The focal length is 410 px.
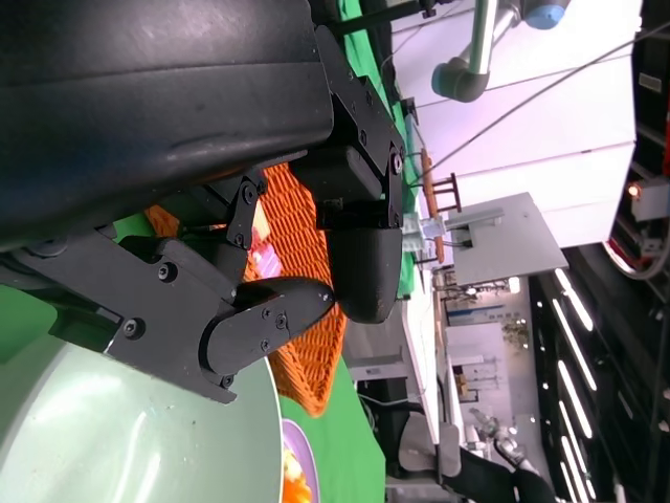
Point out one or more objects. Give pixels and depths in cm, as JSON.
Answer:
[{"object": "bowl", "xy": [94, 440], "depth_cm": 24.6}]

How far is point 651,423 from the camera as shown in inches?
175.84

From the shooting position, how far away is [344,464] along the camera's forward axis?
68.9 centimetres

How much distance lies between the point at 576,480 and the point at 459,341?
7.201 feet

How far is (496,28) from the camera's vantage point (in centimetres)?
146.9

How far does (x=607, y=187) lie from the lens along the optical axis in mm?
2146

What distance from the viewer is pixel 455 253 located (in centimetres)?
158.9

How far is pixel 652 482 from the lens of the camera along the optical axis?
4474 millimetres

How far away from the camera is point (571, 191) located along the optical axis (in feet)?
7.14

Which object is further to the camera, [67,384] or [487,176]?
[487,176]

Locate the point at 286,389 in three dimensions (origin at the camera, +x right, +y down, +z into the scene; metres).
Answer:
(-0.053, 0.129, 0.388)

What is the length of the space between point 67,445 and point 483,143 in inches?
81.96

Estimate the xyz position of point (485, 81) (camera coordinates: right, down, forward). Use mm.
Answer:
(511, -612, 1457)

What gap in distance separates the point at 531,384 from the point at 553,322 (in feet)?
2.88

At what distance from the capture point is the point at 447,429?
207.9 cm

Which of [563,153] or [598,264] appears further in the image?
[598,264]

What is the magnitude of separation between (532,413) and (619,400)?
1038 millimetres
